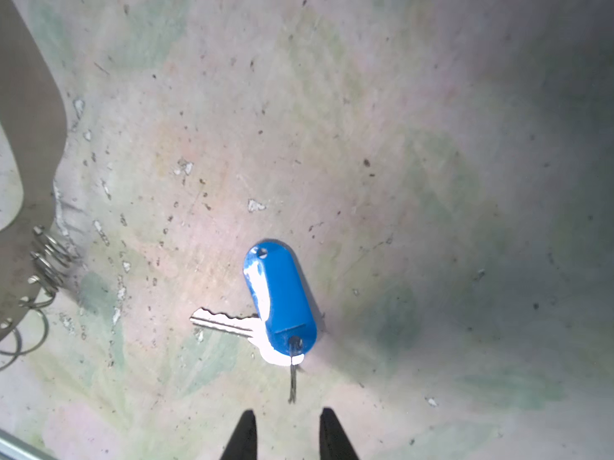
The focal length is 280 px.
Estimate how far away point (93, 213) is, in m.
0.121
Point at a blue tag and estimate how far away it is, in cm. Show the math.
Location: (270, 267)
Opposite edges: (260, 243), (300, 353)
Apparent size = √((300 - 260)² + (353 - 243)²) = 117 px
True size ≈ 4.7 cm
Depth = focal length × true size / apparent size = 280 × 4.7 / 117 = 11.2 cm
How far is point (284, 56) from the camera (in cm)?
9.7
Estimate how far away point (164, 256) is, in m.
0.123
